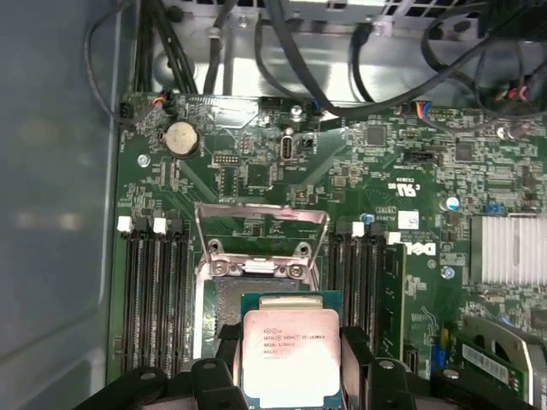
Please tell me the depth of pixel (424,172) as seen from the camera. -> It's roughly 21.9 centimeters from the lens.
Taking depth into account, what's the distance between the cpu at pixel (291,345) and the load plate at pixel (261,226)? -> Around 8.6 centimeters, point to point.
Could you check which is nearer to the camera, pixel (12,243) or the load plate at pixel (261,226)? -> The closer one is pixel (12,243).
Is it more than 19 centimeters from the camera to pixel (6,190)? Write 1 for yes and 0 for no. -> 0
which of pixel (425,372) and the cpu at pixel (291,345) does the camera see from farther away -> Pixel (425,372) is more distant.
